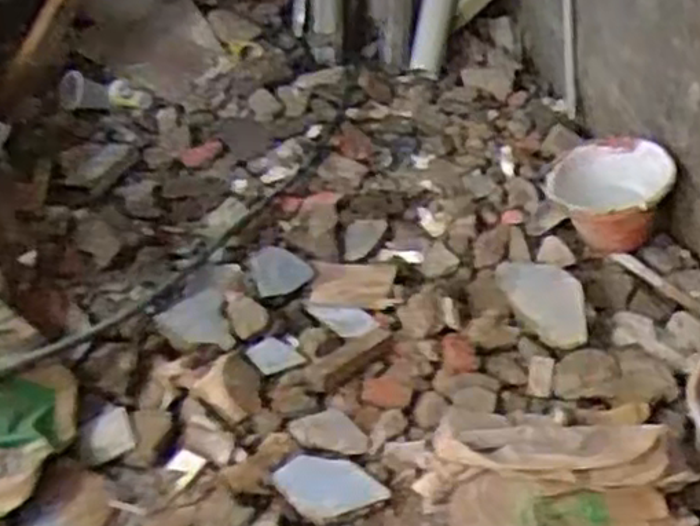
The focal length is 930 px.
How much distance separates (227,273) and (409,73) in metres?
1.060

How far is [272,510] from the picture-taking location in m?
1.526

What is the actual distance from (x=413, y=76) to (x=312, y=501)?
60.93 inches

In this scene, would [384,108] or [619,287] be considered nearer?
[619,287]

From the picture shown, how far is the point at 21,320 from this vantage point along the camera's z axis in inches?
65.91

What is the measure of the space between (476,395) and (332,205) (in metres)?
0.691

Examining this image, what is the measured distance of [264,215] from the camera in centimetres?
219.2

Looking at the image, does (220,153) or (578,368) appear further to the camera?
(220,153)

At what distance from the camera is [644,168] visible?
2145 millimetres

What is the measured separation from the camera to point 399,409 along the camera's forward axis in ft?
5.704

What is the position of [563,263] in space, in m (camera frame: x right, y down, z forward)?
(0.486, 0.002, 2.096)

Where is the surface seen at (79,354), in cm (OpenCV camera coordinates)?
(-49.5, 16.8, 174.5)

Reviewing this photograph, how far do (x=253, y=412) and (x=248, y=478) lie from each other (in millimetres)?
155

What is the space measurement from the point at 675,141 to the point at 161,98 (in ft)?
4.407

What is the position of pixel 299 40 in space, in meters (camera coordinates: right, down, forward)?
(-0.156, -0.689, 2.907)

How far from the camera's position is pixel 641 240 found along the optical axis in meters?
2.192

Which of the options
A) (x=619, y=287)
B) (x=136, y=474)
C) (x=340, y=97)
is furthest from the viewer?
(x=340, y=97)

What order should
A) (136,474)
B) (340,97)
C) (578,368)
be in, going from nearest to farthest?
(136,474)
(578,368)
(340,97)

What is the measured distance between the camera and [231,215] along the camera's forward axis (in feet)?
7.139

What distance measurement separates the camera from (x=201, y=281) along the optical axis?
195.5 cm

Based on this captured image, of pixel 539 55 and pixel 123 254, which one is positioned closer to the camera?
pixel 123 254

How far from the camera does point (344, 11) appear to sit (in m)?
2.863

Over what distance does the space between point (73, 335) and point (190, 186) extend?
74.6 centimetres
